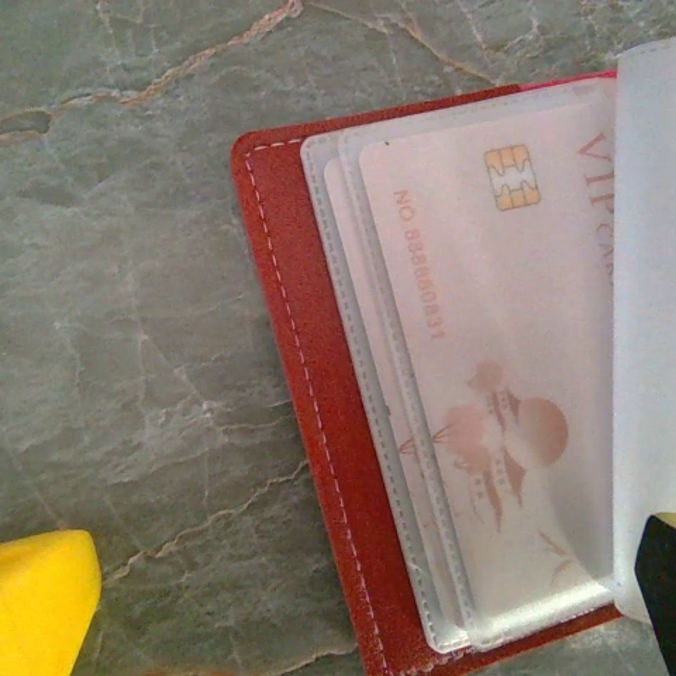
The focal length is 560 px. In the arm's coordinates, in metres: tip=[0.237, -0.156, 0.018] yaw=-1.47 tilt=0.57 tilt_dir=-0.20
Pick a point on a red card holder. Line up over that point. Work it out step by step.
Red card holder: pixel (268, 172)
Going straight down, the gripper lands at: (361, 535)
Offset right in the image ≈ -0.016 m
Offset up in the image ≈ 0.066 m
Image right, in the arm's axes = (cos(yaw), sin(yaw)) = (cos(-1.47), sin(-1.47)) = (0.101, -0.995)
Image up, in the arm's axes = (-sin(yaw), cos(yaw)) = (0.995, 0.101)
Move = offset right × image right + offset up × image up = -0.016 × (0.101, -0.995) + 0.066 × (0.995, 0.101) = (0.064, 0.023) m
Target = tip + move = (0.237, -0.156) + (0.064, 0.023) = (0.301, -0.133) m
Distance to move = √(0.064² + 0.023²) = 0.068 m
Lined up already (within 0.02 m)? 0.068 ≥ 0.02, so no
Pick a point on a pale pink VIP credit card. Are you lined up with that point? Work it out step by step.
Pale pink VIP credit card: pixel (493, 211)
Going straight down, the gripper lands at: (361, 535)
Offset right in the image ≈ 0.025 m
Offset up in the image ≈ 0.059 m
Image right, in the arm's axes = (cos(yaw), sin(yaw)) = (cos(-1.47), sin(-1.47)) = (0.101, -0.995)
Image up, in the arm's axes = (-sin(yaw), cos(yaw)) = (0.995, 0.101)
Move = offset right × image right + offset up × image up = 0.025 × (0.101, -0.995) + 0.059 × (0.995, 0.101) = (0.061, -0.019) m
Target = tip + move = (0.237, -0.156) + (0.061, -0.019) = (0.298, -0.175) m
Distance to move = √(0.061² + (-0.019)²) = 0.064 m
Lined up (within 0.02 m)? 0.064 ≥ 0.02, so no
